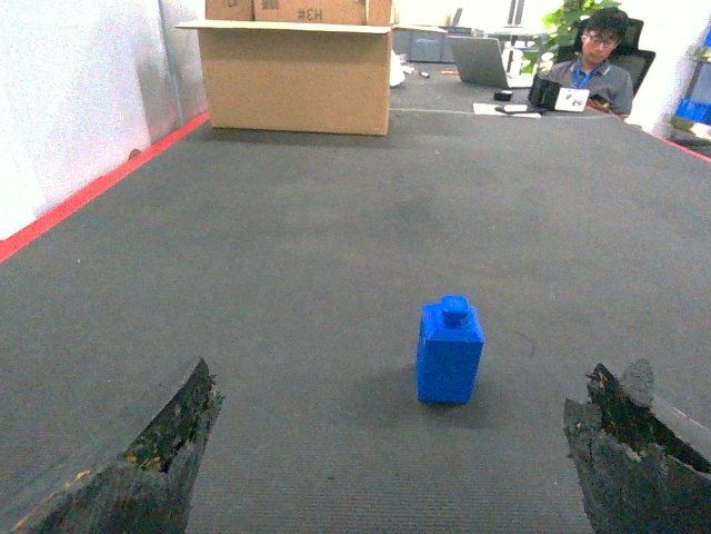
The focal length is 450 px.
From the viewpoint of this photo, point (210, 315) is 48 centimetres away.
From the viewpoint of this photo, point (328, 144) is 108 centimetres away.
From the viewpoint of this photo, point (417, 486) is 32 centimetres away.
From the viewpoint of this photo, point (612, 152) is 111 centimetres away.
